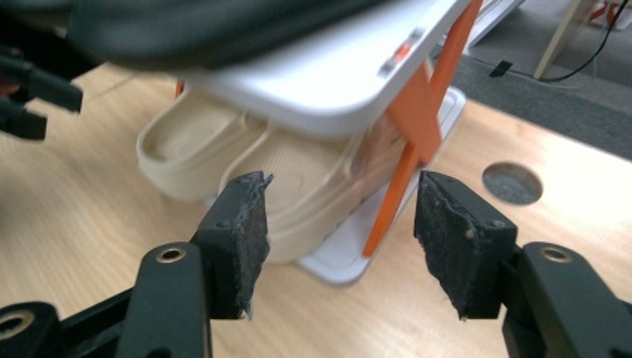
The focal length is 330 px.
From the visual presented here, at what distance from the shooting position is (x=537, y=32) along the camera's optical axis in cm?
156.0

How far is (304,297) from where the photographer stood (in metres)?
0.25

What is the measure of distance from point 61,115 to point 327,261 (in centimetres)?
41.3

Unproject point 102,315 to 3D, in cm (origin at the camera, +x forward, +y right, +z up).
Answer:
(6.2, -4.1, -2.7)

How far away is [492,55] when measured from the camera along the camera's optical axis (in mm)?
1471

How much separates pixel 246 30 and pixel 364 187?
0.16m

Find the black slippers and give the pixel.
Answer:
[187, 26]

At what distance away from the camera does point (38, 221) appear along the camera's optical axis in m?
0.32

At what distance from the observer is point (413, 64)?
0.448 ft

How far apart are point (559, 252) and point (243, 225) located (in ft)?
0.22

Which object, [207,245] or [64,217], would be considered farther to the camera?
[64,217]

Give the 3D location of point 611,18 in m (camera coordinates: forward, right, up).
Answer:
(1.470, 1.348, 0.727)

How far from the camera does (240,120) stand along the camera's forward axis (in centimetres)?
28.0

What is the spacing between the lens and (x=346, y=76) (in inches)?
4.99

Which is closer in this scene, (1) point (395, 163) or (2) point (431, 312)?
(2) point (431, 312)

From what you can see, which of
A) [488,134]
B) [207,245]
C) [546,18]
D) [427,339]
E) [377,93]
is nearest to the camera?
[207,245]

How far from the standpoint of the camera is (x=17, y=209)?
1.084 ft

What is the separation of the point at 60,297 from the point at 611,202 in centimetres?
46.8
